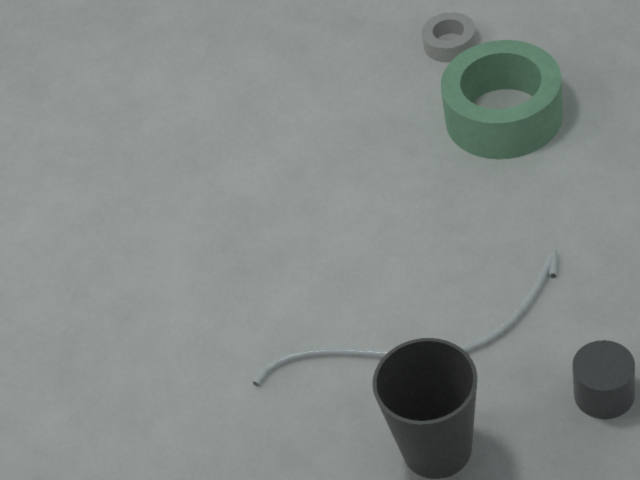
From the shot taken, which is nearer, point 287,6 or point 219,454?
point 219,454

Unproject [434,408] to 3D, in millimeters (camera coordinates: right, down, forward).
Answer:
(92, 136, 1197)

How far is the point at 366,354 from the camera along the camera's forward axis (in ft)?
4.135

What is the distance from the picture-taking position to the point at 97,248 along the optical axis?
4.583ft

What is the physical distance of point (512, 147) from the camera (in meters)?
1.378

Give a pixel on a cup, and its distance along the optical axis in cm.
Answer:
[426,395], 118.7 cm

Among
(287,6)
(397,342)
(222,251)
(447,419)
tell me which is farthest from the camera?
(287,6)

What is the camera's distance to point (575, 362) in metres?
1.179

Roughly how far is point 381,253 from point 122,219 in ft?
0.847

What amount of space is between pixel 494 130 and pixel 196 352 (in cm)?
34.0

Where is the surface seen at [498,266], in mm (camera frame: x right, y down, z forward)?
(157, 23, 1307)

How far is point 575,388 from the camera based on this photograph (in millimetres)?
1185

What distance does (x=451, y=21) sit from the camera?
1.503 metres

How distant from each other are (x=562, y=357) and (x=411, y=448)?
0.568 ft

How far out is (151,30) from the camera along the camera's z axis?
1.594 metres

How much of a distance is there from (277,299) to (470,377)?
24.8 centimetres

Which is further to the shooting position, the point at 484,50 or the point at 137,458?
the point at 484,50

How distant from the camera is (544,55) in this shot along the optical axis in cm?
140.3

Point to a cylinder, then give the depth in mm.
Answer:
(604, 379), 1164 mm
